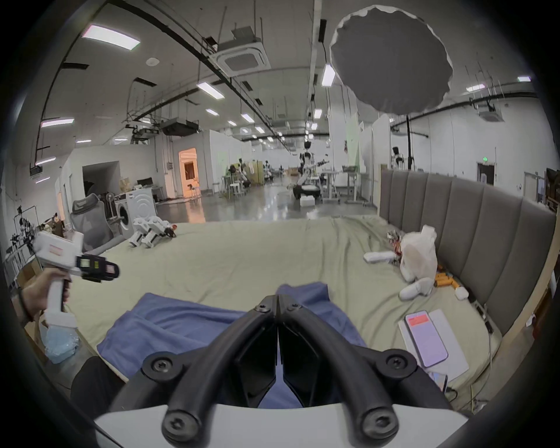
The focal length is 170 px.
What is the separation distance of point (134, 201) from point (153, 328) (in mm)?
2752

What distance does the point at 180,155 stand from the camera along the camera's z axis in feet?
21.256

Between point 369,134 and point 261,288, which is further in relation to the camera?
point 369,134

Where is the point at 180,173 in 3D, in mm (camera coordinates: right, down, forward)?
(-4632, -2375, 6593)

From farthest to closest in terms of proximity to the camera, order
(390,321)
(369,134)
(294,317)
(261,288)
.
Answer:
1. (369,134)
2. (261,288)
3. (390,321)
4. (294,317)

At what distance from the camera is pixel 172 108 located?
5.121 m

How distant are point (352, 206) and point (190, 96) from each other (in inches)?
301.03

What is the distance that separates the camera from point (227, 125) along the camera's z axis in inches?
265.05

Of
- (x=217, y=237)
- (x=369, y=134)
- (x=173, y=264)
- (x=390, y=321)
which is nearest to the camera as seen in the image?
(x=390, y=321)

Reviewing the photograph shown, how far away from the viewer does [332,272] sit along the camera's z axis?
0.550 meters

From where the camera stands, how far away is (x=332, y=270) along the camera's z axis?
56.0 cm

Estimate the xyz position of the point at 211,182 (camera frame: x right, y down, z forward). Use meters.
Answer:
(-3.016, -1.824, 6.709)

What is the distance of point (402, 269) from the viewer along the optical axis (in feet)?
1.558

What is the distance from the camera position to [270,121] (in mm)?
6887

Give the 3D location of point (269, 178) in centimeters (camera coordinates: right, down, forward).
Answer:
(-47.0, -201.0, 708.7)

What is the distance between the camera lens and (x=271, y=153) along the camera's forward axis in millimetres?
6859

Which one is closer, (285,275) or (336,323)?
(336,323)

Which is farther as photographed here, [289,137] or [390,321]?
[289,137]

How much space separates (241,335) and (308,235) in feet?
2.748

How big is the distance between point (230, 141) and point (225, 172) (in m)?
1.560

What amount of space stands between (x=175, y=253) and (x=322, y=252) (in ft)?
2.410

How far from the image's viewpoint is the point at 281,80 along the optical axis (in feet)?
16.937

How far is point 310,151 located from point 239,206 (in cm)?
234.1
